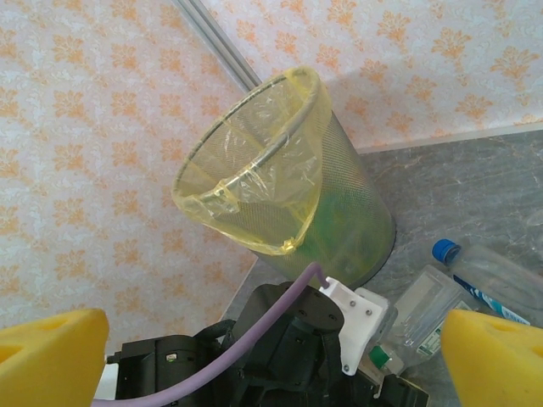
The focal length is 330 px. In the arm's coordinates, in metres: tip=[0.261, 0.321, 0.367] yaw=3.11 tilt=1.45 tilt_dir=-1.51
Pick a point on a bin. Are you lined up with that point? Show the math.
Bin: pixel (280, 177)
Spot straight below the gripper: below the picture
Gap right in the picture ≈ -0.060 m
Gap up in the picture ≈ 0.258 m
Picture right, in the arm's axes = (cos(yaw), sin(yaw)) = (cos(3.11), sin(3.11)) = (-1.000, 0.032)
Picture up, in the arm's axes = (-sin(yaw), cos(yaw)) = (-0.032, -1.000)
Move = gap right * picture right + gap up * picture up = -0.060 * (-1.000, 0.032) + 0.258 * (-0.032, -1.000) = (0.052, -0.260) m
Goal = tip + move = (0.261, 0.321) + (0.052, -0.260) = (0.313, 0.061) m
Distance to move = sqrt(0.052^2 + (-0.260)^2) = 0.265 m
Lined up (within 0.02 m)? 0.265 >= 0.02, so no
